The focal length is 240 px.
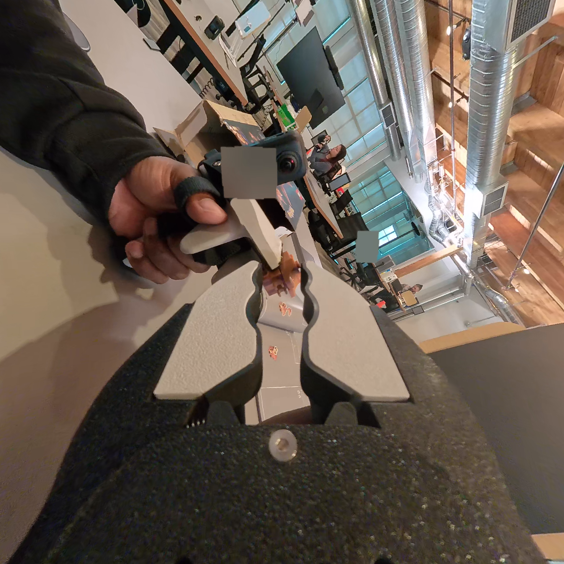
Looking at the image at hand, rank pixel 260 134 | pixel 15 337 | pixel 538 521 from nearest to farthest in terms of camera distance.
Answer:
1. pixel 15 337
2. pixel 538 521
3. pixel 260 134

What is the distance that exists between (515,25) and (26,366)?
336.4 centimetres

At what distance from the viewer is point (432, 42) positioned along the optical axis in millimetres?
3999

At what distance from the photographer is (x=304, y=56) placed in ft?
13.775

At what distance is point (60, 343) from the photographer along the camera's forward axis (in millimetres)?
159

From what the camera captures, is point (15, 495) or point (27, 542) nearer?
point (27, 542)

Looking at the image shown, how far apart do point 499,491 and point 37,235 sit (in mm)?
269

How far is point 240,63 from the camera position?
381.0cm

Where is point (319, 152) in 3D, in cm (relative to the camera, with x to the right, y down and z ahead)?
(54.0, -188.4, 346.6)

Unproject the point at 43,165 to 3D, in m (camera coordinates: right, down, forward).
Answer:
(-0.199, -0.097, 0.198)

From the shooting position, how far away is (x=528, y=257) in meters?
4.447

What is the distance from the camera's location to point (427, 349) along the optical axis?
21.36 inches

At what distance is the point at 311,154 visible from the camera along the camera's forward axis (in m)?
3.482

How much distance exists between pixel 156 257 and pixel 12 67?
159 millimetres

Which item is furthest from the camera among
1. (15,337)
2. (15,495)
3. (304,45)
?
(304,45)

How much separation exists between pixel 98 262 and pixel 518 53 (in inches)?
142.74

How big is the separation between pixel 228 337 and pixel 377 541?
0.189 feet

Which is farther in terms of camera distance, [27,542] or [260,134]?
[260,134]

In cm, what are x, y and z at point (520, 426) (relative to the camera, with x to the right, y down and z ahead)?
(42.4, 25.7, 42.4)

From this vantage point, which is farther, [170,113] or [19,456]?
[170,113]

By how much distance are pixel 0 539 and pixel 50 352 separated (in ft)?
0.286

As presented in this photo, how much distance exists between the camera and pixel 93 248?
0.205 metres

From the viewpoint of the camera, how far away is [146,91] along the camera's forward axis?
0.396m
